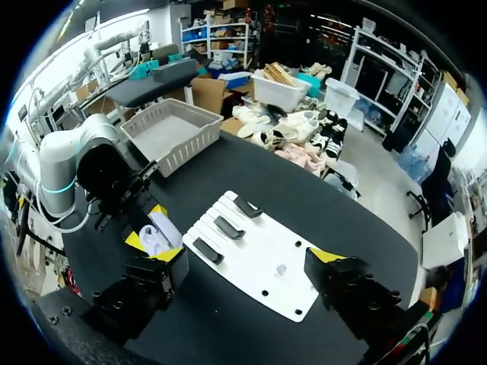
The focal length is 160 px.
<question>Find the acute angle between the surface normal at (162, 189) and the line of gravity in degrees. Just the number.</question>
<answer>0</answer>
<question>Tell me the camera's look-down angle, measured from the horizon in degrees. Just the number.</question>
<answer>53</answer>
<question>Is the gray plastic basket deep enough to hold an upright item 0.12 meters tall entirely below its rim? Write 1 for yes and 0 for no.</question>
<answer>0</answer>
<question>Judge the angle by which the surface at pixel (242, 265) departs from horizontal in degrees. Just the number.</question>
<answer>1</answer>
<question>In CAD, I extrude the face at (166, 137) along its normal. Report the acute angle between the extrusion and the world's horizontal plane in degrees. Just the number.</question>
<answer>90</answer>
